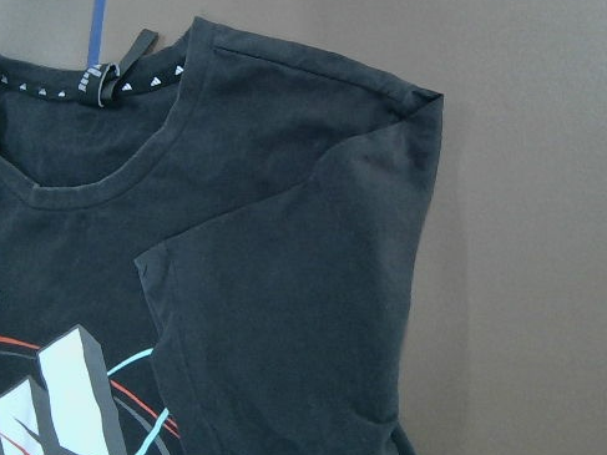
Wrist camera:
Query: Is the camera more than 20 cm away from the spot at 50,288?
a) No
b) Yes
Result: b
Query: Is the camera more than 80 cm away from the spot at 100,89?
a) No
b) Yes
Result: a
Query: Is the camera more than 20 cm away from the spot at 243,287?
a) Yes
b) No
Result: a
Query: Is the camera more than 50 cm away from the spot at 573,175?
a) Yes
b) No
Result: b
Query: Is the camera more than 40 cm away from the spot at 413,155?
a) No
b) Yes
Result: a
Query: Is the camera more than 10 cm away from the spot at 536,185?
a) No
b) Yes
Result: b
